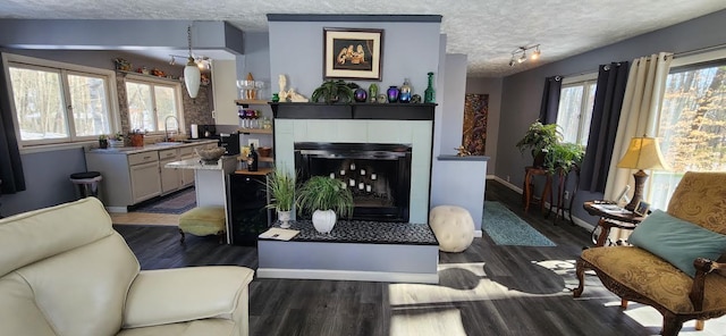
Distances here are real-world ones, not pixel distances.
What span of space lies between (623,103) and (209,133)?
22.5ft

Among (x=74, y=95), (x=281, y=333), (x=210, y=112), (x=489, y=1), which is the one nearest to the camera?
(x=281, y=333)

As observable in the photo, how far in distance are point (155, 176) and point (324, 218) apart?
3603 millimetres

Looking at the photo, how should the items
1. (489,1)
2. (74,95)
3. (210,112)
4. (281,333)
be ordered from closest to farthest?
(281,333)
(489,1)
(74,95)
(210,112)

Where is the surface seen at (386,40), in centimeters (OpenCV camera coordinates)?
(23, -124, 299)

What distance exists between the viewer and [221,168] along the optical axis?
324 cm

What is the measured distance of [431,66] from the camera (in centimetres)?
304

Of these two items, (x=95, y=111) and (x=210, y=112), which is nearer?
(x=95, y=111)

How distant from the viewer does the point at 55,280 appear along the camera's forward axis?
1229mm

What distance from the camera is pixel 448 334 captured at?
2.04 m

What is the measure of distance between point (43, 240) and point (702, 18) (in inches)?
190

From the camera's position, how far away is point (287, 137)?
3.12 metres

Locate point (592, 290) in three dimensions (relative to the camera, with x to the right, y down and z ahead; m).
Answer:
(1.94, 1.03, 2.60)

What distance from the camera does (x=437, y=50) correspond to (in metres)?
3.00

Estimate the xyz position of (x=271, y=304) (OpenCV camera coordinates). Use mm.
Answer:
(-696, 1042, 2344)

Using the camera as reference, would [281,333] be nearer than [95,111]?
Yes

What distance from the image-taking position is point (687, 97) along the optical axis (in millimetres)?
2941

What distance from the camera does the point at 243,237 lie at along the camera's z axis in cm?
337

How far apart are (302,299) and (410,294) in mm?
865

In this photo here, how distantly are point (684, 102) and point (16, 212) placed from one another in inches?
287

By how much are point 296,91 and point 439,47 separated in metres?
1.56

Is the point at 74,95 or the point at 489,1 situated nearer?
the point at 489,1

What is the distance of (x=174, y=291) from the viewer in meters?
1.47
